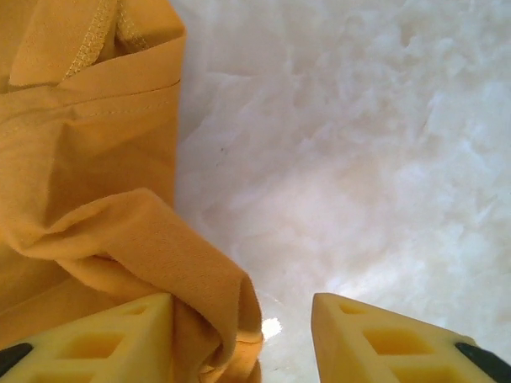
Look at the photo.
How far forward is the orange cloth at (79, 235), measured from the fingertips along where the gripper points (metres)? A rough figure will do. Number only. 0.02
Is the orange cloth on the gripper's right or left side? left
The orange cloth - up or down from the gripper's centerline in the wrist image? up
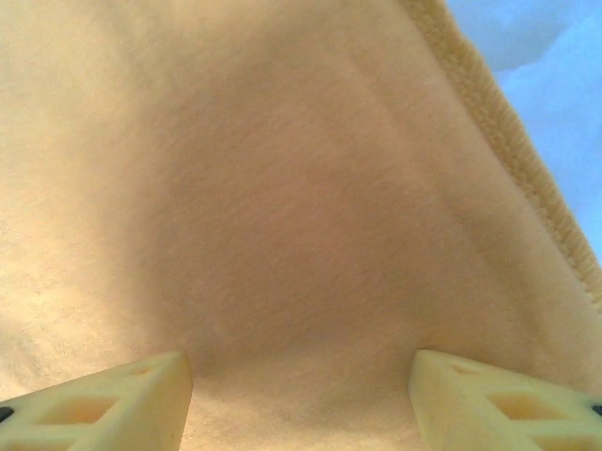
How far forward is the stitched hem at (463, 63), measured from the fingertips along where the gripper points (metres)? A rough figure will do. Number only. 0.02
Is the stitched hem on the gripper's right or left side? right
The stitched hem - up or down from the gripper's centerline in the wrist image? up
